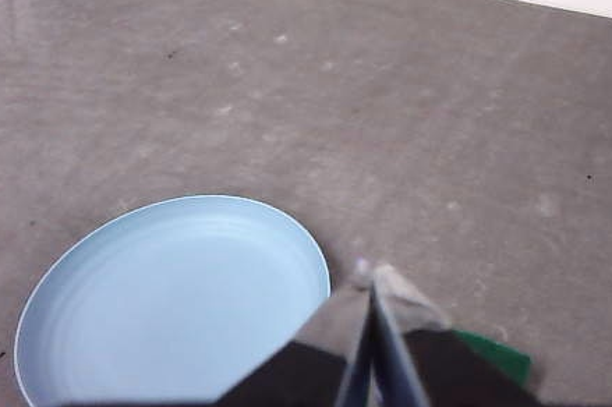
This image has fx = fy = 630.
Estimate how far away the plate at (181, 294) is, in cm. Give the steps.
Real size ≈ 19.4 cm
Opposite edges: (24, 308), (328, 291)
Size in the image = √((328 - 24)² + (308 - 291)²) = 304 px
Depth = focal length · real size / size in the image = 630 · 19.4 / 304 = 40.2 cm
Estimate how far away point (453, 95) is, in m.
0.633
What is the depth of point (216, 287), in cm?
44.7
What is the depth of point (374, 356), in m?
0.119
